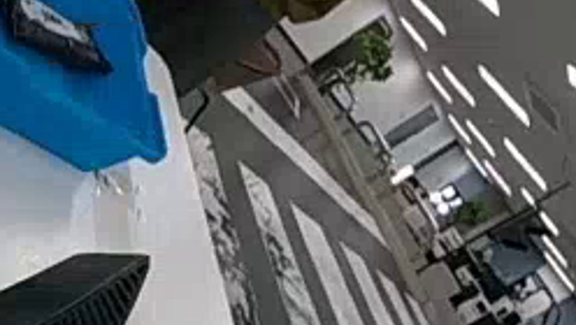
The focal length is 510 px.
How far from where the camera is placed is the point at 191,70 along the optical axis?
1.622 meters

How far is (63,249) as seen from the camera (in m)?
0.451

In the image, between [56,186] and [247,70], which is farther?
[247,70]

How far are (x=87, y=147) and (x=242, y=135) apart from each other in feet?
11.476

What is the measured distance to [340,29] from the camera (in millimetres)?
6444

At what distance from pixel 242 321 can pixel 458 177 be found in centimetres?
504.2

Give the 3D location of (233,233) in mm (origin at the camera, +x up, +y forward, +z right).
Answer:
(-374, 2792, -284)

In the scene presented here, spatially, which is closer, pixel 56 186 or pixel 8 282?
pixel 8 282

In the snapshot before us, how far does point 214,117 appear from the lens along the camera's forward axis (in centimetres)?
367.3

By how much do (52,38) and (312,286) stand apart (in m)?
3.010

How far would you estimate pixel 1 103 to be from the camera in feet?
1.436

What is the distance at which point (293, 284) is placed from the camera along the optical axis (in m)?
3.132

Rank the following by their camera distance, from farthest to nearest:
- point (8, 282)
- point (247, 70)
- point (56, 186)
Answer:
point (247, 70)
point (56, 186)
point (8, 282)

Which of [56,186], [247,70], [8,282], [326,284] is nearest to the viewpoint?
[8,282]

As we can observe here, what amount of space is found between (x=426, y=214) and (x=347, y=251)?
2.444 m

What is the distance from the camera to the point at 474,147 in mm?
6659

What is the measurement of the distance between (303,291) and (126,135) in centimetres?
283.5

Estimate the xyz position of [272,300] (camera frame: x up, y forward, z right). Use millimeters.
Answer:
(-718, 2740, -70)

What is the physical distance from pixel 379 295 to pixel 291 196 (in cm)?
144.1

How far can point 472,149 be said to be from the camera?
6.668 meters

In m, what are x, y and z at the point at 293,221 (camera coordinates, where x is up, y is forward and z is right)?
(-0.437, 3.860, 0.054)

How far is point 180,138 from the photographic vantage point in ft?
2.615
